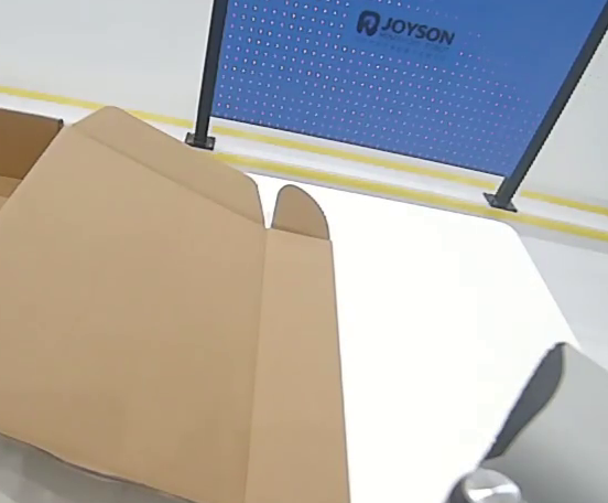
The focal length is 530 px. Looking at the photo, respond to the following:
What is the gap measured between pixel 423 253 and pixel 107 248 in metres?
0.328

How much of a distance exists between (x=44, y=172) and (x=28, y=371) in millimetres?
189

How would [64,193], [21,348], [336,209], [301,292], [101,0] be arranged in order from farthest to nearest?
1. [101,0]
2. [336,209]
3. [301,292]
4. [64,193]
5. [21,348]

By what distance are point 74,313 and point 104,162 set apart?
0.593 ft

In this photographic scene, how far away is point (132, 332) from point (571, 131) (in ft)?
9.008

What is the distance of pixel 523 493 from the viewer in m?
0.082

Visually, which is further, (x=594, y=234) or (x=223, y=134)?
(x=594, y=234)

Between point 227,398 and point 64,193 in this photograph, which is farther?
point 64,193

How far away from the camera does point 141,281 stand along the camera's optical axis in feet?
1.199

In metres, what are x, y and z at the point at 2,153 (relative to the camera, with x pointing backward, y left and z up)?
(-0.472, 0.278, 0.095)

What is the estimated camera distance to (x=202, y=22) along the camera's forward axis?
231.8cm

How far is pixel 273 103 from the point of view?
2.533 meters

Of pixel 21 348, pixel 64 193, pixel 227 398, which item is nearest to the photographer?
pixel 21 348

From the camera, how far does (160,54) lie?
236.9cm

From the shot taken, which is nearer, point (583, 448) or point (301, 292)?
point (583, 448)

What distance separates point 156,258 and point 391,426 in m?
0.210

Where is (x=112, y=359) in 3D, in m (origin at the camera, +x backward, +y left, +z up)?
(-0.301, 0.113, -0.063)

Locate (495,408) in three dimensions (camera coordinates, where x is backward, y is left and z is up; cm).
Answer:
(-41.6, -14.7, -12.0)

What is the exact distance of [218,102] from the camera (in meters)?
2.506

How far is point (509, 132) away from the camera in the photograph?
2674mm

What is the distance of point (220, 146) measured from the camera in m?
2.506

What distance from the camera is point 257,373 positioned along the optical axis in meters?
0.369

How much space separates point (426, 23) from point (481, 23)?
0.215m
